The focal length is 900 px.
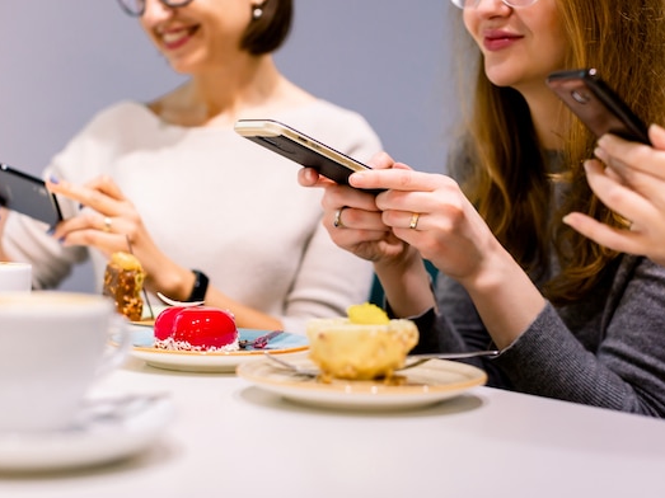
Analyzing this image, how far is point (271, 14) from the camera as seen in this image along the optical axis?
2.20 m

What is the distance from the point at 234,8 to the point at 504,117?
2.81ft

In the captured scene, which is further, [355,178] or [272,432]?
[355,178]

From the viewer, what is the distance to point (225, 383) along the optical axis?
0.92 meters

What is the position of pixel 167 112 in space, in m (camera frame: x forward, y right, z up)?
(2.38, -0.43, 0.36)

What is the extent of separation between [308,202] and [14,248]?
31.1 inches

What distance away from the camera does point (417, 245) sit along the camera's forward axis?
1.12m

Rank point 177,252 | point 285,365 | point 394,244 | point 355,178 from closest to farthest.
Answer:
point 285,365 → point 355,178 → point 394,244 → point 177,252

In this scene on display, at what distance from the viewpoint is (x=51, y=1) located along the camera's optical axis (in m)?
2.78

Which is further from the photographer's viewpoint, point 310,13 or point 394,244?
point 310,13

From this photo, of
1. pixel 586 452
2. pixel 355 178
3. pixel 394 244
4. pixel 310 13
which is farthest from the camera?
pixel 310 13

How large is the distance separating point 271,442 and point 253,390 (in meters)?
0.20

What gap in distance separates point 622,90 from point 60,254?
1.54 meters

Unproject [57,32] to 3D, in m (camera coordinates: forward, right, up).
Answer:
(2.80, -0.85, 0.67)

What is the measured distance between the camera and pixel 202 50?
2.15 metres

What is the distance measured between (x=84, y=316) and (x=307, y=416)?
9.5 inches

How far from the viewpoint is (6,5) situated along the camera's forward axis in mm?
2758

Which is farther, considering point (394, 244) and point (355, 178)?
point (394, 244)

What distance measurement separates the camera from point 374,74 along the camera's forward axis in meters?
3.12

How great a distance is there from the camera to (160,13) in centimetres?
212

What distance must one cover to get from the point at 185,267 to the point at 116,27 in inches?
42.3

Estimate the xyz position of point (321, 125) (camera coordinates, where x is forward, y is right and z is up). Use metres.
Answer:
(2.19, -0.03, 0.30)

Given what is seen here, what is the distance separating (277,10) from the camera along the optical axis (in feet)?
7.27
